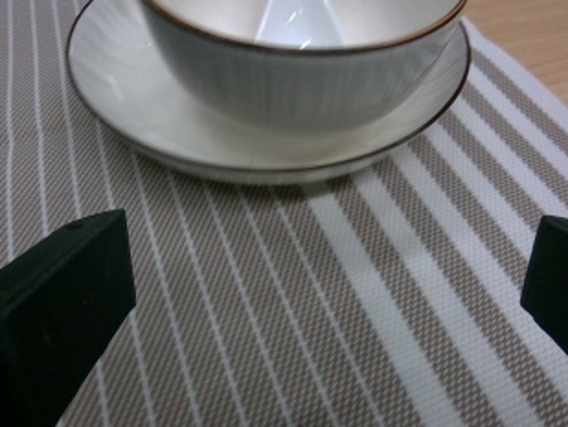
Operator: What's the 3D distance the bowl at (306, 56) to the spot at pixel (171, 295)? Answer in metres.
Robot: In the real scene, the bowl at (306, 56) and the spot at pixel (171, 295) are separated by 0.09 m, point to point.
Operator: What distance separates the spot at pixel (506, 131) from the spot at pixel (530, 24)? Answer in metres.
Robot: The vector from the spot at pixel (506, 131) to the spot at pixel (530, 24) has a length of 0.11 m.
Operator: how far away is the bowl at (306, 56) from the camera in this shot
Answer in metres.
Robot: The distance between the lens and the bowl at (306, 56) is 0.11 m.
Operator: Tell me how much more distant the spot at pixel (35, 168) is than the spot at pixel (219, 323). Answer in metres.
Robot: The depth gap between the spot at pixel (219, 323) and the farther spot at pixel (35, 168) is 0.04 m.
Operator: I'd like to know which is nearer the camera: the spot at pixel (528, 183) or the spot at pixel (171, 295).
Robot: Of the spot at pixel (171, 295) and the spot at pixel (528, 183), the one nearer the lens is the spot at pixel (171, 295).
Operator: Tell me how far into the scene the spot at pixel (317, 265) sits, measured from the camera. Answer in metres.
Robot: The depth of the spot at pixel (317, 265) is 0.15 m.
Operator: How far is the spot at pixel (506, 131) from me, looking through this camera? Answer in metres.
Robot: As far as I can tell, the spot at pixel (506, 131) is 0.19 m from the camera.
